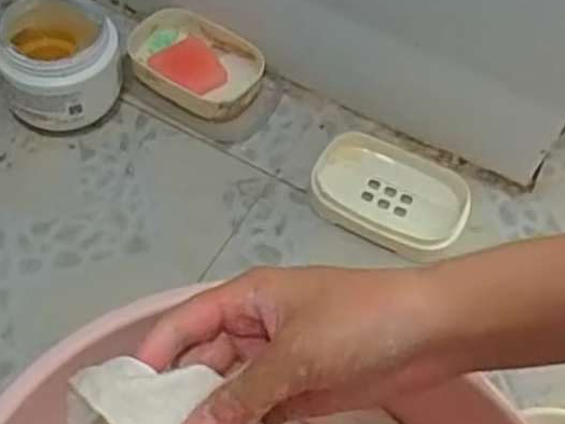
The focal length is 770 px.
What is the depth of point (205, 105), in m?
0.68
